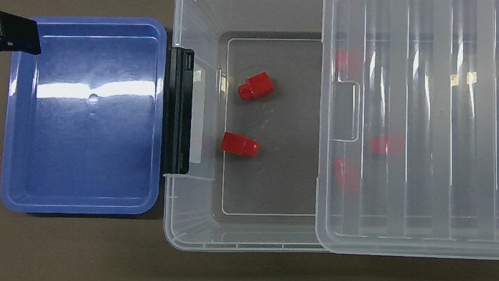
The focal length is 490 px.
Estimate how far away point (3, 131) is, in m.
0.84
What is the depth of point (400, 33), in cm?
69.3
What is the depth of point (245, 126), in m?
0.85
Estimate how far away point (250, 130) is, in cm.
85.4
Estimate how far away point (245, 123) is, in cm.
85.4
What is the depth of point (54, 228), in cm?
83.5
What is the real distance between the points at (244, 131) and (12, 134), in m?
0.39
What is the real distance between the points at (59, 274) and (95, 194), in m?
0.14
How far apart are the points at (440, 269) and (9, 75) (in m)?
0.81
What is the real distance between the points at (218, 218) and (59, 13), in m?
0.47
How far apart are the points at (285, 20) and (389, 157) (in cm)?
34.3
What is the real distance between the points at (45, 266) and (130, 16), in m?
0.45
